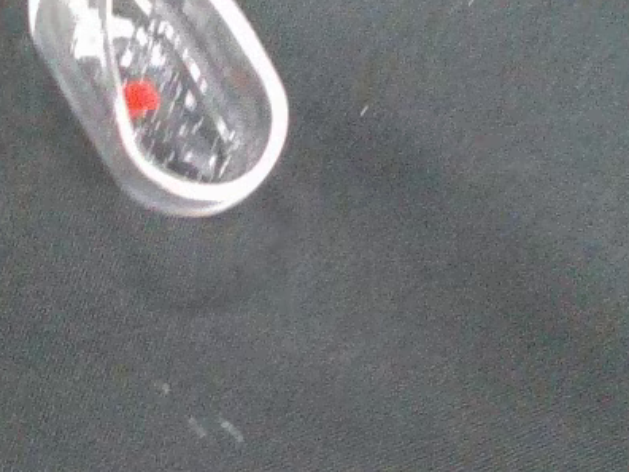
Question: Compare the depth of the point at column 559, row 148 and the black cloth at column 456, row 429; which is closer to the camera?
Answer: the black cloth at column 456, row 429

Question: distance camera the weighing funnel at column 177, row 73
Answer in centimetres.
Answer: 20.4 centimetres

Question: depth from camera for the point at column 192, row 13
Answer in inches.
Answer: 8.2 inches

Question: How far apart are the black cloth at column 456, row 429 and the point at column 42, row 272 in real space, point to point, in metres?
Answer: 0.086 metres

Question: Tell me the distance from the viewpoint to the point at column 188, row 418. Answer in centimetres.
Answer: 17.6 centimetres

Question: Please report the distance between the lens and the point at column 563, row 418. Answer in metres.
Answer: 0.201 metres

